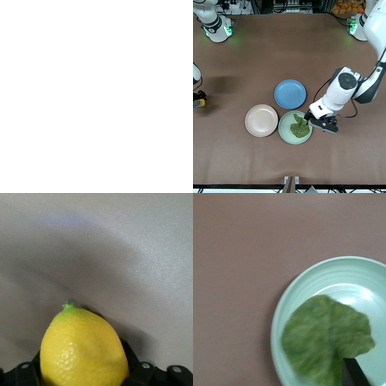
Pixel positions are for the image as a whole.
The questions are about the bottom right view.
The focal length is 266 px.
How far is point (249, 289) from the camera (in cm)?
33.7
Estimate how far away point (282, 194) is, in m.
0.370
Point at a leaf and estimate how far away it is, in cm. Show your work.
Location: (326, 342)
Endpoints: (304, 381), (346, 305)
Size in pixels = √((346 - 304)² + (381 - 305)²) = 87 px
Real size ≈ 10.7 cm
Depth = focal length · real size / size in pixels = 266 · 10.7 / 87 = 32.7 cm
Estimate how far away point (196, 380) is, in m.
0.308
